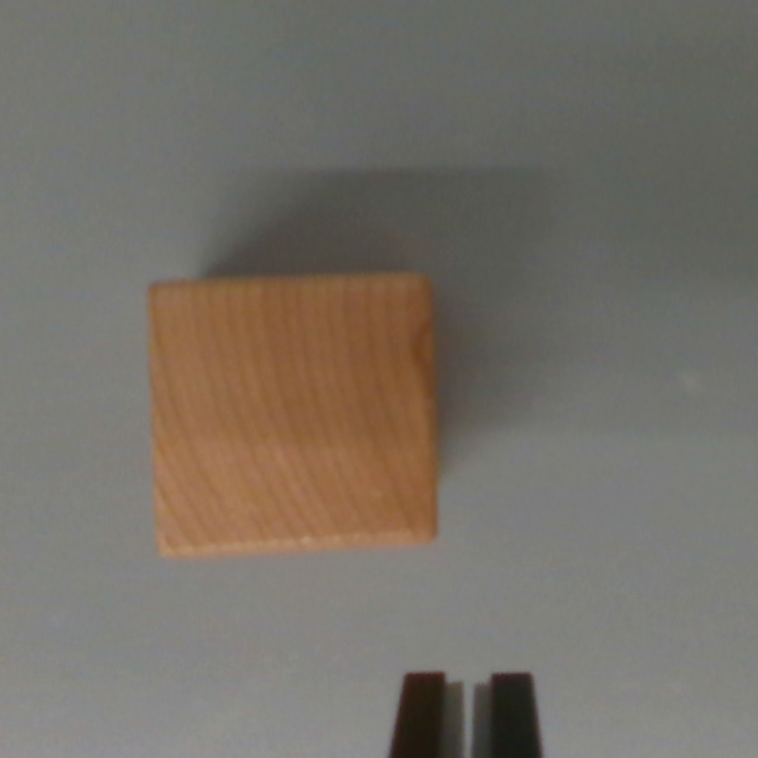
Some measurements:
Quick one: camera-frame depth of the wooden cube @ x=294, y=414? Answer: Approximately 18.7cm
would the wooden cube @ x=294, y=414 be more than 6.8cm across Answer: No
